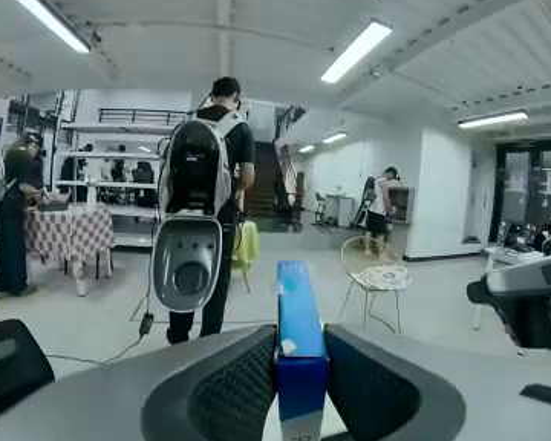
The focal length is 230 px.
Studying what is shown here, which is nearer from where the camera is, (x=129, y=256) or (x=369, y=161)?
(x=129, y=256)

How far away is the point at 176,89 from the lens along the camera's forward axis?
3.378 m

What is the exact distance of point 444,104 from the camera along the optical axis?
10.127 feet

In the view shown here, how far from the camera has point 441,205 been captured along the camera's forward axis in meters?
3.583

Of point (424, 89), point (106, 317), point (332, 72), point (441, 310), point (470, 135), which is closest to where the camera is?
point (106, 317)

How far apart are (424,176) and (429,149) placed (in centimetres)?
50.8

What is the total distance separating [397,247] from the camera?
12.274 feet

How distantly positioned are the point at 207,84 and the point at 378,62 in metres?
2.648

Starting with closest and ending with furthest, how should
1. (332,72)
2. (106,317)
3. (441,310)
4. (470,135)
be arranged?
1. (106,317)
2. (441,310)
3. (332,72)
4. (470,135)

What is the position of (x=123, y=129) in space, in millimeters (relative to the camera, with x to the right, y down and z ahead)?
(-2362, -1356, 3108)

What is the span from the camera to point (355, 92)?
312.7 cm

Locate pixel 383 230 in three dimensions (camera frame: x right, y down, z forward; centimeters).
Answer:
(178.4, 17.8, 355.9)

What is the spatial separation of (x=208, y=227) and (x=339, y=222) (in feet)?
14.543

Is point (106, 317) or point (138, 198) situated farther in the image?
point (138, 198)

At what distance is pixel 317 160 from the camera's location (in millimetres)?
5274

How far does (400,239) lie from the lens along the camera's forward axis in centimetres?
370.9

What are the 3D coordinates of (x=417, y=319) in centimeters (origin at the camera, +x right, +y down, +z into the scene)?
(129.9, 94.9, 182.8)

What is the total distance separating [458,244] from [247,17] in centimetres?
517.3

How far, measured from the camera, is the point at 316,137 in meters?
5.039

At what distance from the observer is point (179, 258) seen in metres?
1.057

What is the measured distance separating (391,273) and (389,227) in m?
2.179

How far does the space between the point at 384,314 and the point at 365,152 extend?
3.891 metres
